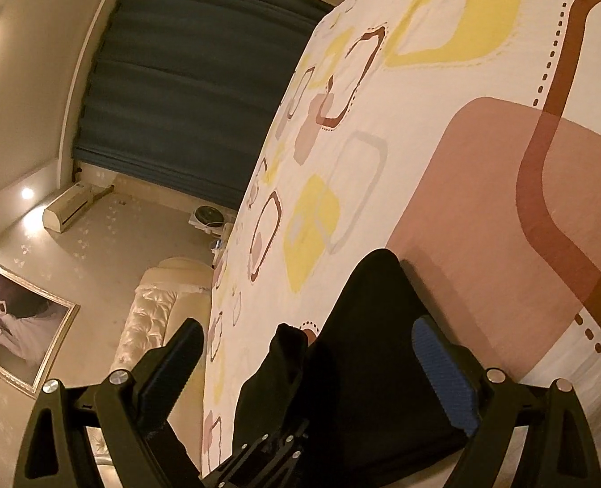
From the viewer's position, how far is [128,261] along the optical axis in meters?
2.224

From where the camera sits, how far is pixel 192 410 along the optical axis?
111.2cm

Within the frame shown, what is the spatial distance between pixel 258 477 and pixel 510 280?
0.205 metres

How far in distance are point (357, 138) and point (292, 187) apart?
295 mm

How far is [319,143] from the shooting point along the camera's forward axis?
0.539 metres

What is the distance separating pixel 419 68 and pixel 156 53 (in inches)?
126.78

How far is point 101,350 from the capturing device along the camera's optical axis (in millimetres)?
1415

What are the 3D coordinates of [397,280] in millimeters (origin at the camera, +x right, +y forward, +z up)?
(72, 195, -28)

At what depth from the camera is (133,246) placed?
2411 millimetres

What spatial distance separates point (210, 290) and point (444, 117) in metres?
1.877

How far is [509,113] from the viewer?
14.0cm

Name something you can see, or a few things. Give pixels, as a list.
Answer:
- pants (375, 358)

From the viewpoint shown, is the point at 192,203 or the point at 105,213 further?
the point at 192,203

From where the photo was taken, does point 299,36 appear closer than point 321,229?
No

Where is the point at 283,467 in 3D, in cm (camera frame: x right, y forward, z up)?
(-1.2, 13.9, -14.9)

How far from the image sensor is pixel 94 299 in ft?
5.637

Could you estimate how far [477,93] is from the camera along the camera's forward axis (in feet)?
0.558

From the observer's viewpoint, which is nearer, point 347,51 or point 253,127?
point 347,51
